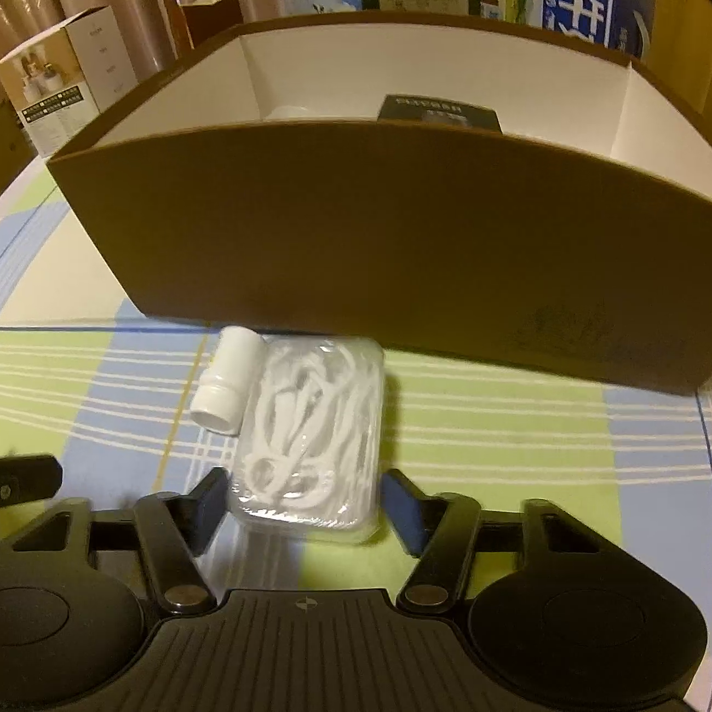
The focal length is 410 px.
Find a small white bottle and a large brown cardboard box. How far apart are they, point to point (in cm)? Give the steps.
Small white bottle: pixel (230, 378), depth ≈ 18.5 cm
Large brown cardboard box: pixel (416, 230), depth ≈ 13.5 cm
Gap across the image ≈ 9.0 cm
Depth gap = 18.5 - 13.5 = 5.0 cm
Distance = sqrt(gap across the image^2 + depth gap^2) = sqrt(9.0^2 + 5.0^2) = 10.3 cm
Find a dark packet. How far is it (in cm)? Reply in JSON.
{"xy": [438, 113], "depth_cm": 20.8}
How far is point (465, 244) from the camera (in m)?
0.134
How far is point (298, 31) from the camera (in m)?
0.250
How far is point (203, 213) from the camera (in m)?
0.153
